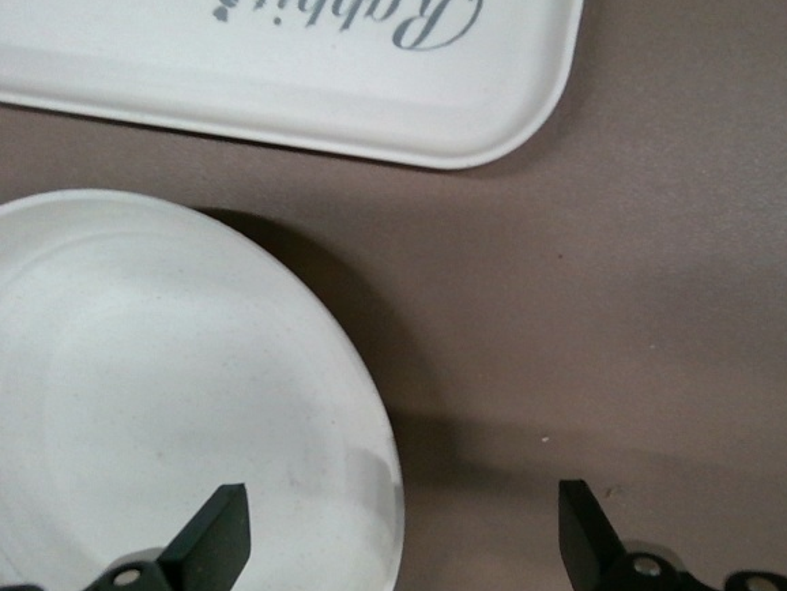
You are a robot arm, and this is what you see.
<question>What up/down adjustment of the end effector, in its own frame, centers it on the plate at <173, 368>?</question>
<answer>Up 3.0 centimetres</answer>
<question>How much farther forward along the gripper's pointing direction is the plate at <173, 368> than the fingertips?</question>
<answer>3.7 centimetres</answer>
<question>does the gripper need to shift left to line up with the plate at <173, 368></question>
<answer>Yes</answer>
